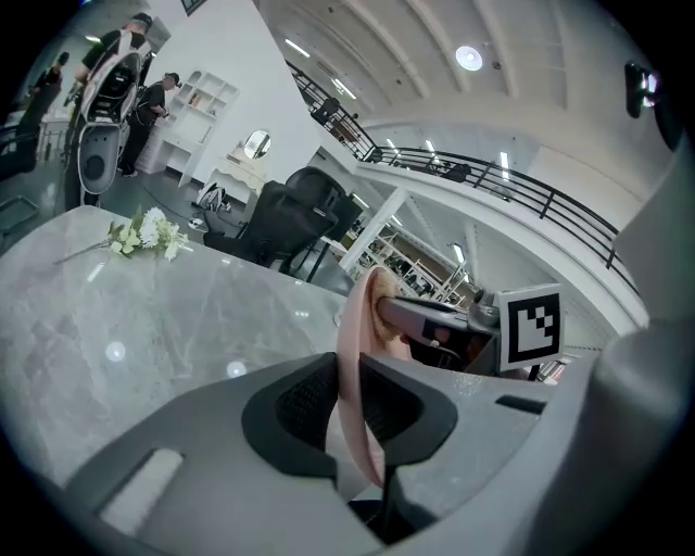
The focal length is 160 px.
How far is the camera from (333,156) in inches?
164.10

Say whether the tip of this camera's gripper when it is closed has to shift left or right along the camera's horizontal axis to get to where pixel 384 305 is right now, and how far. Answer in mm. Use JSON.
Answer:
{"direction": "right", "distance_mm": 40}

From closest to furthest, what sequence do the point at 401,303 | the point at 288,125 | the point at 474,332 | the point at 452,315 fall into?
the point at 474,332 → the point at 452,315 → the point at 401,303 → the point at 288,125

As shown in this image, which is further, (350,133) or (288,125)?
(350,133)

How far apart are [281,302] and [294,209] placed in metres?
0.428

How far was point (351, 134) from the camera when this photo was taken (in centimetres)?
406.9

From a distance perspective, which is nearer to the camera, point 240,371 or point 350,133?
point 240,371

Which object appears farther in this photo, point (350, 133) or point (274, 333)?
point (350, 133)

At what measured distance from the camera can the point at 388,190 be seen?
4229 mm

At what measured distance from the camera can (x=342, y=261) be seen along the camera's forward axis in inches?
156.67

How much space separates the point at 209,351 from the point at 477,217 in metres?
3.300

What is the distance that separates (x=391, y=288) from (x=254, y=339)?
32.4cm

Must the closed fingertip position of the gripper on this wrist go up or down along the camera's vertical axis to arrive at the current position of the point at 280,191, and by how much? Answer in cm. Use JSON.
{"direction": "up", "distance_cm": 38.5}

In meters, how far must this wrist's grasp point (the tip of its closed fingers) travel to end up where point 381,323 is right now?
0.092

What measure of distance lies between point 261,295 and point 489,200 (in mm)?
3248

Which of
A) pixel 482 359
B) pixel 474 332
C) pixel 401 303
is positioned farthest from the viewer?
pixel 401 303

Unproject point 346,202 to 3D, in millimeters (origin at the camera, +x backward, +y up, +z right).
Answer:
(-1568, 714, 20)

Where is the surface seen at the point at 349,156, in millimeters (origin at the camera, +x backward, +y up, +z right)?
(-4348, 3536, 128)

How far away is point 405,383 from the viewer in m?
0.062

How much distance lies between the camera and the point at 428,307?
0.168 metres

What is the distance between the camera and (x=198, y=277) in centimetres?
34.0

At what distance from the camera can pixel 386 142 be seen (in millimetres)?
4434

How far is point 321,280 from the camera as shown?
278.5 centimetres

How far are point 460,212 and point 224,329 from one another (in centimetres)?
334.1

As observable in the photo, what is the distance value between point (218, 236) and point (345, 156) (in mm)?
4919

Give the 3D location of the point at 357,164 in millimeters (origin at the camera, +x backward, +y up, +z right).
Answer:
(-4593, 3436, 406)

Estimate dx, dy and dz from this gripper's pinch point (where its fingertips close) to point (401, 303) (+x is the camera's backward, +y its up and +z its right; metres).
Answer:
(-0.069, 0.019, 0.056)
